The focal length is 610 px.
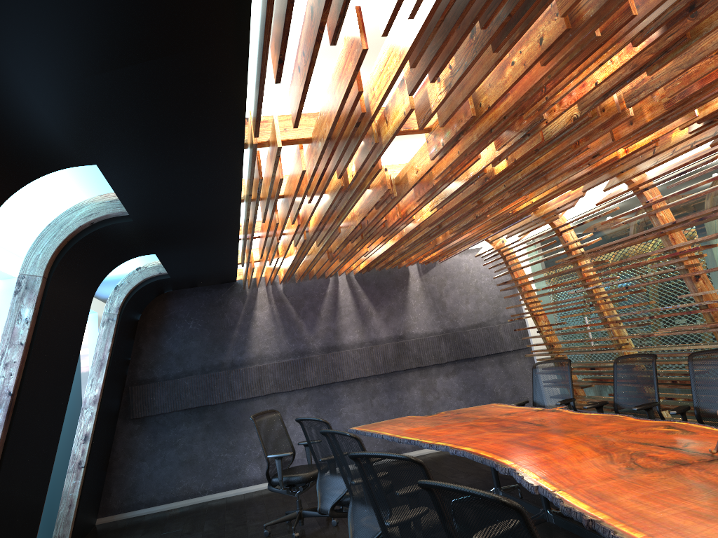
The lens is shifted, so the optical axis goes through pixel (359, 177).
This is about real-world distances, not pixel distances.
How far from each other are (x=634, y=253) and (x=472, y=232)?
2.14 meters

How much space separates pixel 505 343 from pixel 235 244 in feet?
18.6

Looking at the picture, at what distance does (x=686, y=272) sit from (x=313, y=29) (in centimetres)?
495

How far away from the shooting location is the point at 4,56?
2.41 metres

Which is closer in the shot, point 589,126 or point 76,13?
point 76,13

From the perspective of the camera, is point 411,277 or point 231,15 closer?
point 231,15

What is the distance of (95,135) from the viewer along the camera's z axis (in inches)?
129

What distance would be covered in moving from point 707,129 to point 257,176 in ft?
11.1

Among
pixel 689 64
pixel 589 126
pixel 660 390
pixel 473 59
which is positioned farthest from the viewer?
pixel 660 390

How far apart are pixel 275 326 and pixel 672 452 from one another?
682 cm

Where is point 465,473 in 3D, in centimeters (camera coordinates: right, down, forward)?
(136, 379, 786)

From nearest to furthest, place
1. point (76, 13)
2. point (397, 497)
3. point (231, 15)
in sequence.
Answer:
point (76, 13), point (231, 15), point (397, 497)

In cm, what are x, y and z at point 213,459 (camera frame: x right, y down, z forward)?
(-213, 415, 900)

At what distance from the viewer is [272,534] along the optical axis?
21.4ft

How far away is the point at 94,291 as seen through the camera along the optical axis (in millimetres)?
6231

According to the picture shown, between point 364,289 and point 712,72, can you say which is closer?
point 712,72

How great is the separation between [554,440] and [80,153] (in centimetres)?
395

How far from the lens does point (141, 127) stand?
3.27 meters

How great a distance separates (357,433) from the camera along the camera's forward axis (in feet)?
23.7

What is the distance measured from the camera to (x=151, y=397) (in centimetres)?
907

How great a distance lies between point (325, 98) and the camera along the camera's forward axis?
3438 mm

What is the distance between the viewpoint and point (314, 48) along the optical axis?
8.17 feet

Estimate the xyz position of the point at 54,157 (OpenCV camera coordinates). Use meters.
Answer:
(-1.71, -0.11, 3.45)
